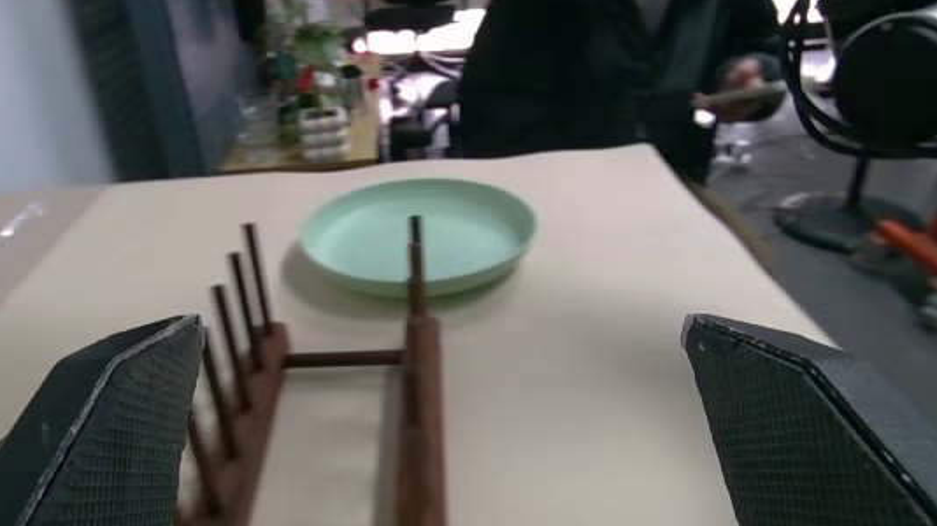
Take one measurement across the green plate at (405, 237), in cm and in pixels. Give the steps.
Real span ≈ 18.4 cm
Edge pixels: (302, 237), (532, 237)
Apparent span = 532 - 302 = 230 px
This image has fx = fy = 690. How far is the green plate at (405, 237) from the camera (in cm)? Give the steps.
Distance = focal length · real span / apparent span = 690 · 18.4 / 230 = 55.2 cm
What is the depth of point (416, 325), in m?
0.40
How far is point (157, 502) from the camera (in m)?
0.08
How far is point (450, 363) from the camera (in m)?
0.43
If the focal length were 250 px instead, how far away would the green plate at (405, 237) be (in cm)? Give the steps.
Distance = focal length · real span / apparent span = 250 · 18.4 / 230 = 20.0 cm
